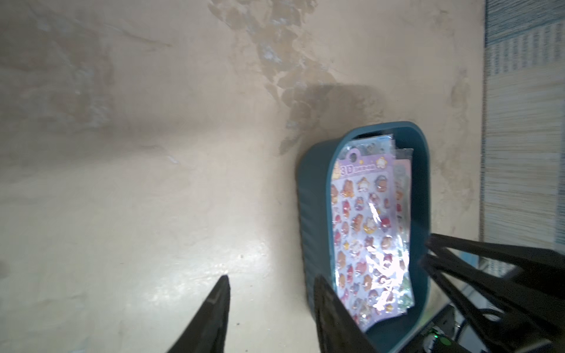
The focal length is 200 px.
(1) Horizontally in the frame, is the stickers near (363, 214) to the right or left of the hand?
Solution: right
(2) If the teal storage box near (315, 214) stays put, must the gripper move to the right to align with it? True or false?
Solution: True.
